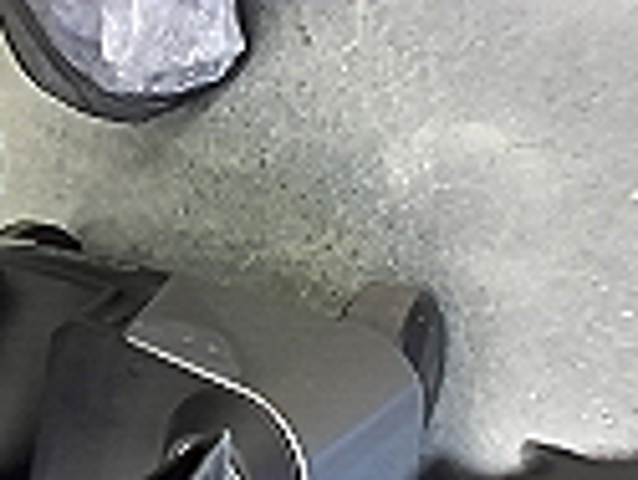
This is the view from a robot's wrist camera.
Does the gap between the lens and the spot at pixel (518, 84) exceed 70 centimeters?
no

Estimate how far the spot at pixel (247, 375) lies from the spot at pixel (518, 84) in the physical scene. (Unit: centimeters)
approx. 34.2 centimeters

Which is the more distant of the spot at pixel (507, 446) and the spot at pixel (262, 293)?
the spot at pixel (262, 293)

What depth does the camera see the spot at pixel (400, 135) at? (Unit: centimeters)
approx. 46.9 centimeters

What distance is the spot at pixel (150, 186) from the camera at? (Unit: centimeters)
approx. 65.6 centimeters

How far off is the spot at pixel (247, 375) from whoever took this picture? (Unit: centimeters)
approx. 25.9 centimeters

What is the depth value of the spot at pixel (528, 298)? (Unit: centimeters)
approx. 41.9 centimeters

